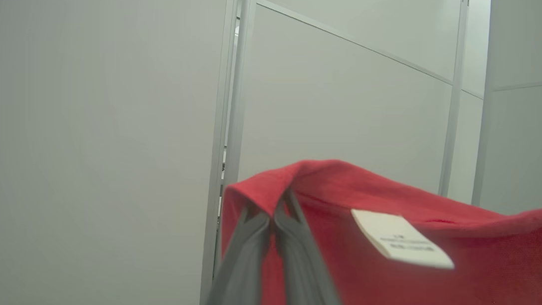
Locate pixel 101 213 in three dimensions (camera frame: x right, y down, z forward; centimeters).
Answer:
(-33.6, 12.1, 48.7)

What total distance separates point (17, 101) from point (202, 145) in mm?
332

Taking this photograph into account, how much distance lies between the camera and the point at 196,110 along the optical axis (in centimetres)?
56.2

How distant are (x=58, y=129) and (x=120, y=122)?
0.102 m

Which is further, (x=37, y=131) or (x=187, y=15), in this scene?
(x=187, y=15)

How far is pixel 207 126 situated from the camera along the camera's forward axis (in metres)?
0.579

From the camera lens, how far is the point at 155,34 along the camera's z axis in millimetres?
506

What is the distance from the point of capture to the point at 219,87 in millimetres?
583

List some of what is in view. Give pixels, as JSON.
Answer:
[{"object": "white care label", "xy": [400, 239]}]

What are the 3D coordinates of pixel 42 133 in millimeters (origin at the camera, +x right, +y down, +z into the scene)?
(-409, -35, 431)

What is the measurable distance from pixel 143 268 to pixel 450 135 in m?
1.179

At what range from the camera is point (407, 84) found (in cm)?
88.9

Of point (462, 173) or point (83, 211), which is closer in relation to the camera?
point (83, 211)

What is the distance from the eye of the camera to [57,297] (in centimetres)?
45.8

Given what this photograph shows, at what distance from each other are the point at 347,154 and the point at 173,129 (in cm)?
52.6

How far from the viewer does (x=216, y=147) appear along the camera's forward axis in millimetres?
593

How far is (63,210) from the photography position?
1.496ft

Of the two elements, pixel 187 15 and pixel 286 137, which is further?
pixel 286 137
